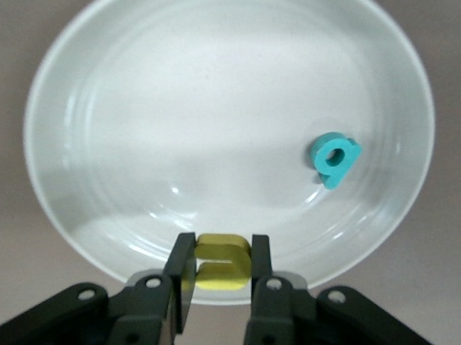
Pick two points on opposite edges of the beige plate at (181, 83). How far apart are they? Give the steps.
True span ≈ 19.0 cm
Edge pixels: (24, 113), (434, 127)
Span in the image = √((434 − 24)² + (127 − 113)²) = 410 px
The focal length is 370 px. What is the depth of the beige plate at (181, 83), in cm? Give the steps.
Distance from the camera = focal length × true span ÷ span in the image = 370 × 19.0 ÷ 410 = 17.1 cm
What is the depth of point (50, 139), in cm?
17.3
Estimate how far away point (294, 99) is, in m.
0.192
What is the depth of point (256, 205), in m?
0.222
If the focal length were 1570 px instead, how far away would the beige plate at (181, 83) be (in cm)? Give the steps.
Distance from the camera = focal length × true span ÷ span in the image = 1570 × 19.0 ÷ 410 = 72.8 cm
